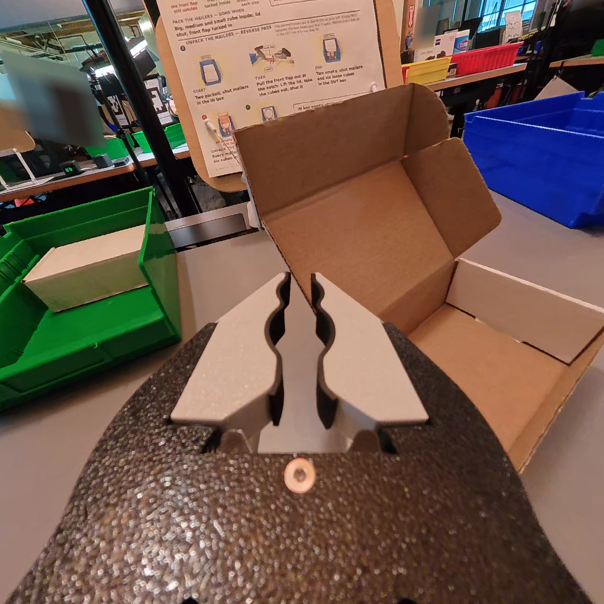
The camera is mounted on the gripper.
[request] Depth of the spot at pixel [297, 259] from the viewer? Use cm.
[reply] Its depth is about 17.2 cm.
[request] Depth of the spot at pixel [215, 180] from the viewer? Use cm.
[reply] Its depth is about 37.8 cm.
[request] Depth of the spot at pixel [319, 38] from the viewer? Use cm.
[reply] Its depth is about 36.1 cm.
